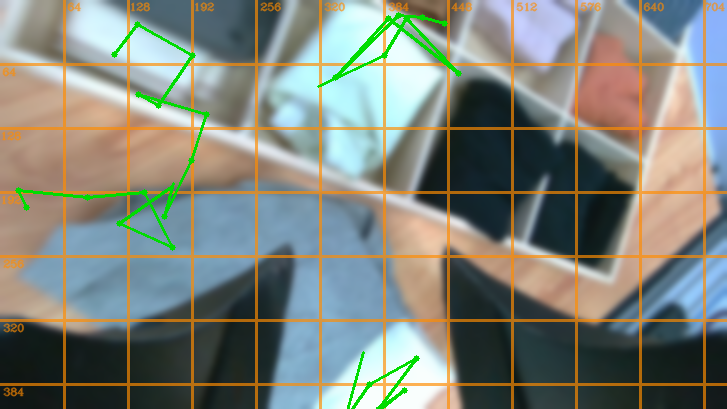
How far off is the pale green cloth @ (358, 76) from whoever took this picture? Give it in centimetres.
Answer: About 21.9 centimetres.
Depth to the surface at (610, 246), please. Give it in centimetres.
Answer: About 32.2 centimetres.
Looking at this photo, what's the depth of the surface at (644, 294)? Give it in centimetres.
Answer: About 42.1 centimetres.
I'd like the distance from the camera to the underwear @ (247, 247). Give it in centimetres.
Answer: About 25.7 centimetres.
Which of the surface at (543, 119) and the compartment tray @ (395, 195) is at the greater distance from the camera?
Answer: The surface at (543, 119).
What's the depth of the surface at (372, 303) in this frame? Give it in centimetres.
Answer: About 29.6 centimetres.
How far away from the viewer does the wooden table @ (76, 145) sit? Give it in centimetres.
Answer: About 21.7 centimetres.
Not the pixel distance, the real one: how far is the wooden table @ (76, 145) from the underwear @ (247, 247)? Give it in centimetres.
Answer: About 11.8 centimetres.
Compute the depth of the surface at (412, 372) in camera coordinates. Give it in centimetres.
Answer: About 31.5 centimetres.
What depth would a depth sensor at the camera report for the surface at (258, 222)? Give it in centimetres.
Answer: About 25.9 centimetres.
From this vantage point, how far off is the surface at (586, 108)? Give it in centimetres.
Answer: About 30.7 centimetres.
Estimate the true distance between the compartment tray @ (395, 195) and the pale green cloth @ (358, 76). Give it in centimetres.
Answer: About 7.6 centimetres.
